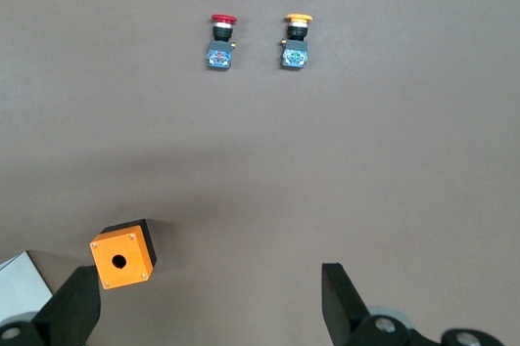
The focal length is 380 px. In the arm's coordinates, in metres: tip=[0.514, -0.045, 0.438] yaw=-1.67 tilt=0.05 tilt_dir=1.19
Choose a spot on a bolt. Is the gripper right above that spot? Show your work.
Bolt: pixel (466, 339)
Going straight down, the gripper lands at: (238, 142)
Error right in the image ≈ 0.072 m
Error up in the image ≈ 0.013 m (as if seen from straight overhead; perspective puts the point's pixel below the landing spot)
Image right, in the arm's axes = (cos(yaw), sin(yaw)) = (cos(-1.67), sin(-1.67)) = (-0.099, -0.995)
Image up, in the arm's axes = (-sin(yaw), cos(yaw)) = (0.995, -0.099)
Move = error right × image right + error up × image up = 0.072 × (-0.099, -0.995) + 0.013 × (0.995, -0.099) = (0.006, -0.073) m
Target = tip + move = (0.514, -0.045) + (0.006, -0.073) = (0.520, -0.118) m
Distance to move = √(0.006² + (-0.073)²) = 0.073 m
Lined up (within 0.02 m)? 0.073 ≥ 0.02, so no
